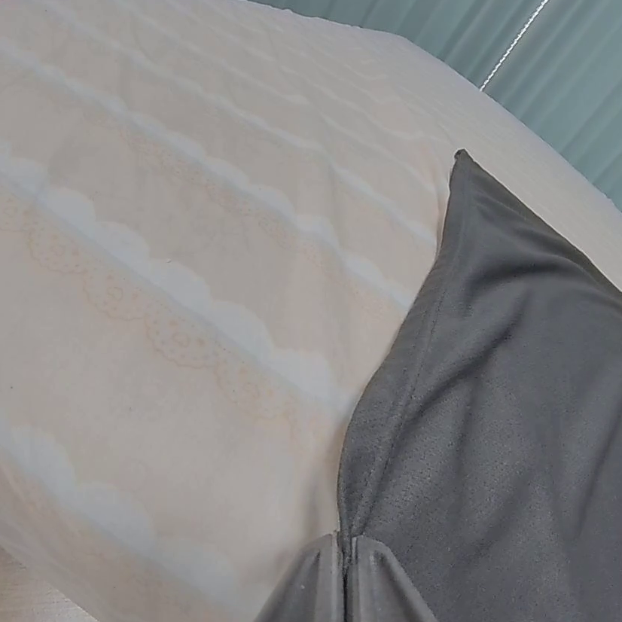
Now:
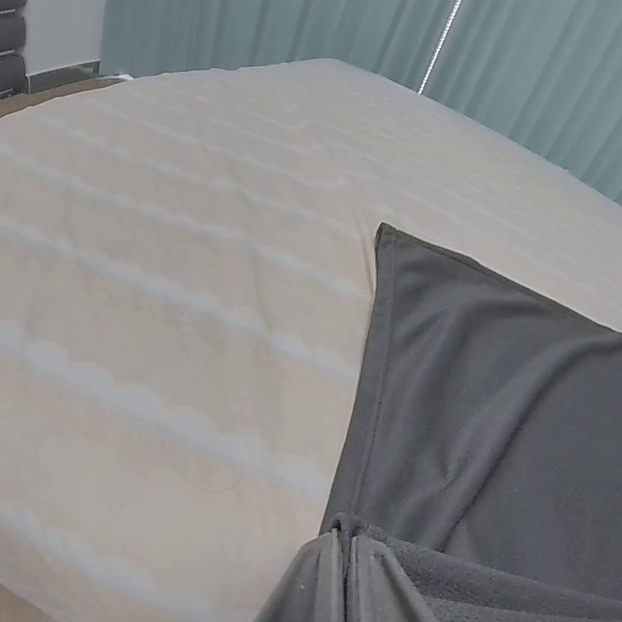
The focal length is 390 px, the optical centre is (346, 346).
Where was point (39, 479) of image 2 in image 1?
[19, 352]
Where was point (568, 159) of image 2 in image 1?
[612, 190]
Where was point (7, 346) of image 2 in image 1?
[20, 186]
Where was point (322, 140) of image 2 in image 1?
[397, 96]
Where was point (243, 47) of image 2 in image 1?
[312, 8]
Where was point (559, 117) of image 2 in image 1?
[612, 146]
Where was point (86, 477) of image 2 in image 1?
[86, 363]
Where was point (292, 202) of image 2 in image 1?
[368, 138]
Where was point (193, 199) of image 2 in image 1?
[266, 104]
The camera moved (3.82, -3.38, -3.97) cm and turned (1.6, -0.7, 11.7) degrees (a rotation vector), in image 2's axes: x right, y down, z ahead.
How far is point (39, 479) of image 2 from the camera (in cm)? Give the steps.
In image 1: (19, 352)
Lens distortion: too large to triangulate
Depth by eye ≈ 14.1 cm
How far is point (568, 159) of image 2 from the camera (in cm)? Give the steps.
In image 1: (612, 190)
Lens distortion: too large to triangulate
Depth by eye ≈ 139.7 cm
